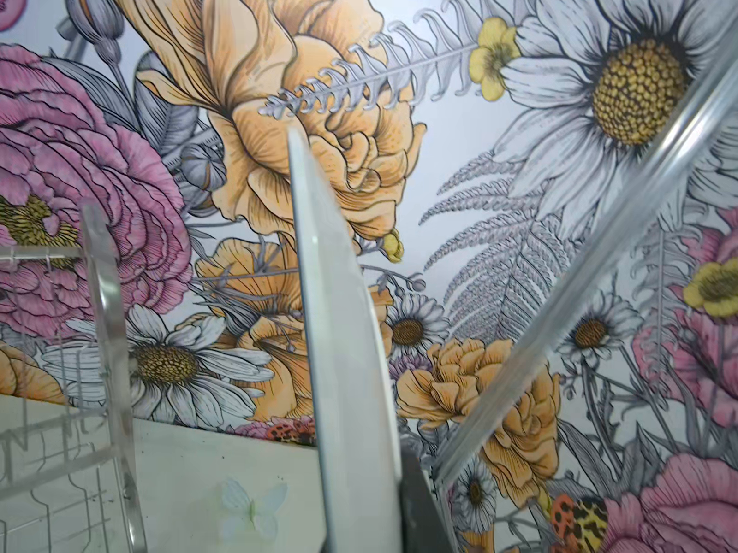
How far from pixel column 334, row 139 is pixel column 655, row 67 in millimetres? Format: JSON -> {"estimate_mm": 379}
Looking at this photo, what's the depth of pixel column 334, row 139 in millimetres? Format: JSON -> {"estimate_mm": 381}
Which is closer to the camera if you compare pixel column 716, row 317 and pixel column 655, row 67? Format: JSON -> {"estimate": "pixel column 716, row 317"}
Estimate how far from the lens pixel column 426, row 372 is. (Unit: millimetres) Format: JSON -> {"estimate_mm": 553}
How far apart, point to point, are pixel column 150, row 411 and pixel column 153, row 450 in millimetres? Format: JSON -> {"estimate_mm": 69}
In this picture, how far from the camera is pixel column 153, row 450 in millimetres? Format: JSON -> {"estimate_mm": 518}
Estimate the camera's range to pixel column 566, row 304. (Unit: millimetres) Format: JSON -> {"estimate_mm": 463}
Please report the distance between the lens and pixel column 150, row 411. (Unit: millimetres) Format: JSON -> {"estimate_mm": 559}
